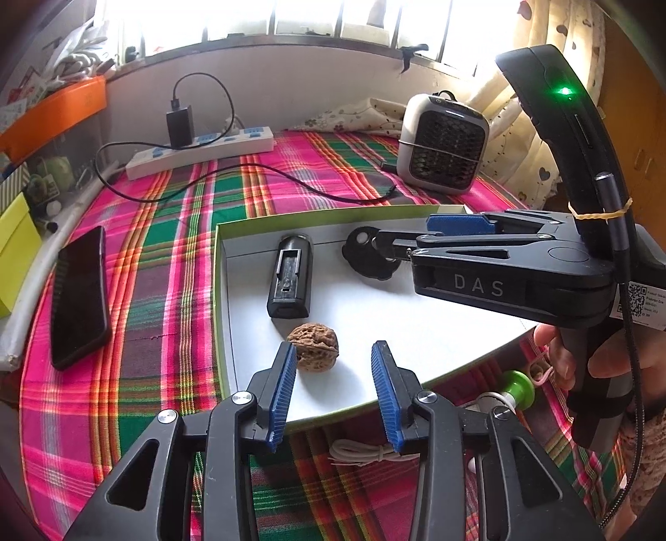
### What's the as-the-crow-flies distance from the surface at x=336, y=147 to the surface at x=533, y=157? Roughly is fine.
74cm.

### The surface at x=488, y=337 — depth? Roughly is fine.
17cm.

### How much is the distance from the surface at x=504, y=267 to the surface at x=314, y=382? Roughly is fine.
12cm.

### Tell me the distance from the camera to the surface at x=364, y=116. Roughly is fine.
44cm.

### What's the depth to the surface at x=336, y=147? Roughly is fine.
40cm.

### distance from camera to the surface at x=314, y=382? Roughly is fine.
14cm.

